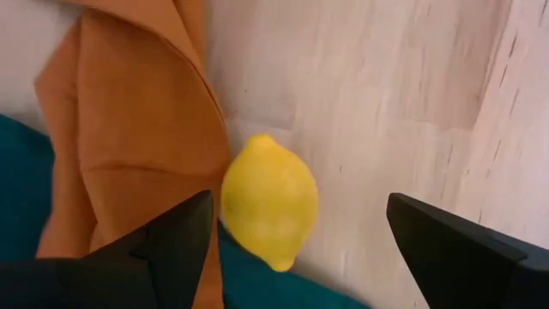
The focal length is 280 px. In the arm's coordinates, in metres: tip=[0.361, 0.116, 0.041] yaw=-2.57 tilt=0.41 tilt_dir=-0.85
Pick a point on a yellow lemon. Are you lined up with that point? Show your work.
Yellow lemon: pixel (269, 202)
Spot straight below the gripper: (298, 202)
Error right in the picture: about -0.012 m
Error up in the picture: about 0.001 m
Picture right, in the arm's axes = (cos(yaw), sin(yaw)) = (cos(-2.57), sin(-2.57)) = (-0.841, -0.541)
Picture up, in the arm's axes = (-sin(yaw), cos(yaw)) = (0.541, -0.841)
Move = error right * picture right + error up * picture up = -0.012 * (-0.841, -0.541) + 0.001 * (0.541, -0.841) = (0.011, 0.006) m
New position = tip + move = (0.361, 0.116) + (0.011, 0.006) = (0.372, 0.122) m
Distance to move = sqrt(0.011^2 + 0.006^2) = 0.013 m
Lined up (within 0.02 m)? 0.013 < 0.02, so yes
